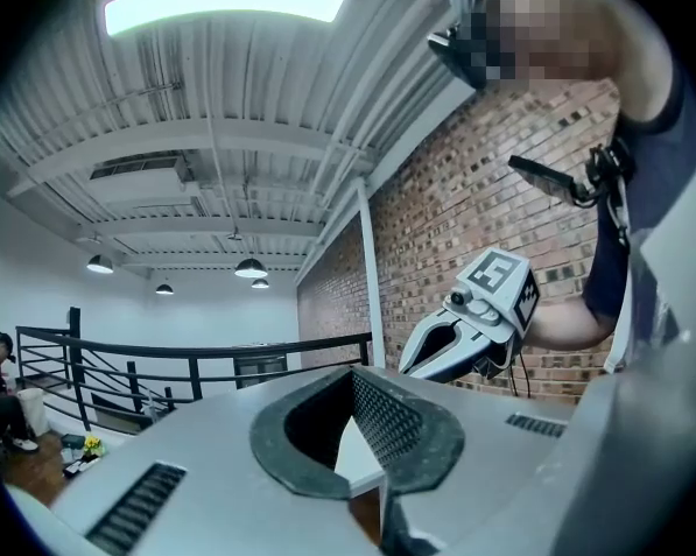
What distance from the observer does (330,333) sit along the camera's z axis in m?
2.94

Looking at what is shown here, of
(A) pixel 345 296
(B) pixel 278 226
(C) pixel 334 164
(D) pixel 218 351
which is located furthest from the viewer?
(B) pixel 278 226

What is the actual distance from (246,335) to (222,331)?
2.643 feet

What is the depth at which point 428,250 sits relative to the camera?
1125 millimetres

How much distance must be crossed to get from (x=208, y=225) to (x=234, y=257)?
1.89 meters

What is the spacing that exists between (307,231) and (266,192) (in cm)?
109.1

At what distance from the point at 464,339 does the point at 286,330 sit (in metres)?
6.23

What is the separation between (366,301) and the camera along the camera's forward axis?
6.139 ft

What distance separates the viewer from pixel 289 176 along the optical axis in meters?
2.11

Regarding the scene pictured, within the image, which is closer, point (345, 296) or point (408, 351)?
point (408, 351)

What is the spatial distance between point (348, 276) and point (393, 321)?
102.0 centimetres

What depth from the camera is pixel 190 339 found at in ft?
14.01

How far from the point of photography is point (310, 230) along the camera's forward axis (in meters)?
3.31

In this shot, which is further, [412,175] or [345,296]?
[345,296]

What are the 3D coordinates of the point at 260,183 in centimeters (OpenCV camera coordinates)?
(-110.0, -120.4, 196.0)

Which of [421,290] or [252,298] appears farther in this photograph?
[252,298]

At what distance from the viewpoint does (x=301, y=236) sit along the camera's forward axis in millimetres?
3214

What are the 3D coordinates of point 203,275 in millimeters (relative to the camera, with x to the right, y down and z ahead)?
(-4777, -113, 4884)

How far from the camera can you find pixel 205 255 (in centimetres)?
391.2

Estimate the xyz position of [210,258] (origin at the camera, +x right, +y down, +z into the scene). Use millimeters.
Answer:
(-3626, -551, 3964)

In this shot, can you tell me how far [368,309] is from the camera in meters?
1.83

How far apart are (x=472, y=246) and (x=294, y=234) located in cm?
292.4

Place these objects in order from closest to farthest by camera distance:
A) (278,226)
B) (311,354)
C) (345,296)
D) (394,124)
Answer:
(394,124), (345,296), (278,226), (311,354)
